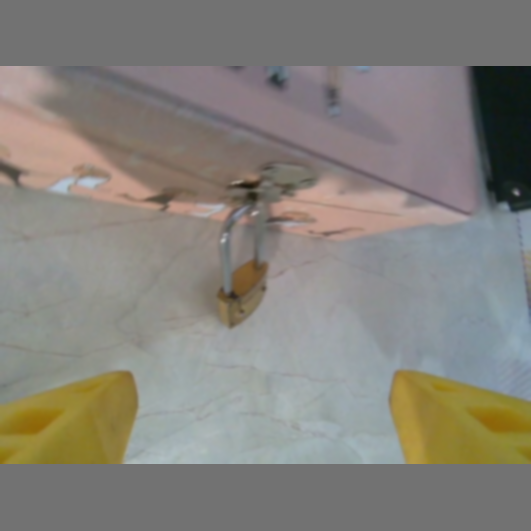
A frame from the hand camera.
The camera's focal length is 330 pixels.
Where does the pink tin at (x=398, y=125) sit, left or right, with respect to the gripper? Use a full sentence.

To line up with the pink tin at (x=398, y=125), the gripper must shift right.

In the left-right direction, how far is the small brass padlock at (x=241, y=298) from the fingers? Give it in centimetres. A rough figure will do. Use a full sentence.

Measured sideways from the fingers, the position of the small brass padlock at (x=241, y=298) is 1 cm to the left.

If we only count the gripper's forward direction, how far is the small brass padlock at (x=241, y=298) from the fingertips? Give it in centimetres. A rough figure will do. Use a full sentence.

The along-axis distance from the fingertips to the small brass padlock at (x=241, y=298) works out to 6 cm.

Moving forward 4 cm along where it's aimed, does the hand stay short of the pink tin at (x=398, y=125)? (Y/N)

Y

